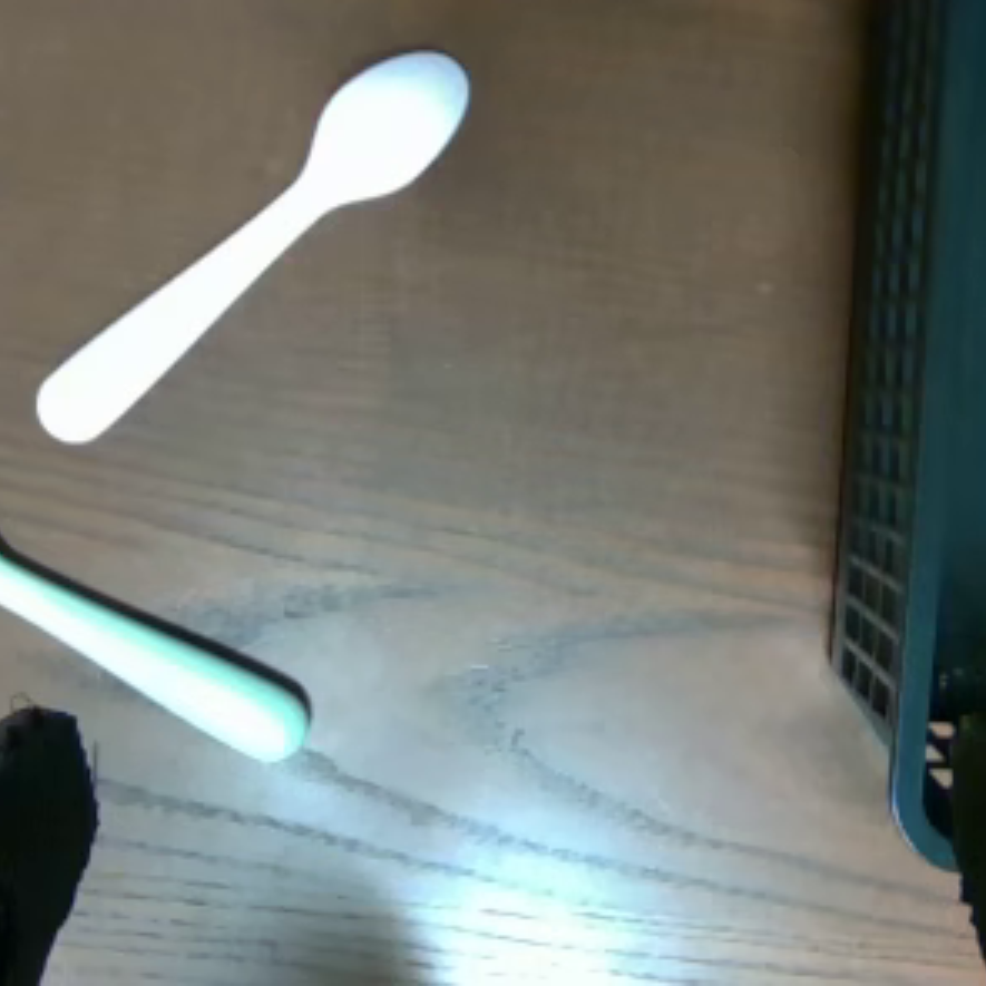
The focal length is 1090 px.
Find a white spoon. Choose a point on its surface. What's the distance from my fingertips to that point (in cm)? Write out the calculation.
Where the fingertips would meet: pixel (494, 769), depth ≈ 9.5 cm
White spoon: pixel (389, 118), depth ≈ 31.6 cm
Ahead = object depth - fingertip depth = 31.6 - 9.5 = 22.1 cm
Right of the fingertips ≈ -3.3 cm
Down from the fingertips ≈ -11.1 cm
Total distance = √(ahead² + right² + down²) = √(22.1² + (-3.3)² + (-11.1)²) = 25.0 cm
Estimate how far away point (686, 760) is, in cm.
33.1
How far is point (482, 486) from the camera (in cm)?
32.6
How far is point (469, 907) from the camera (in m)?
0.33
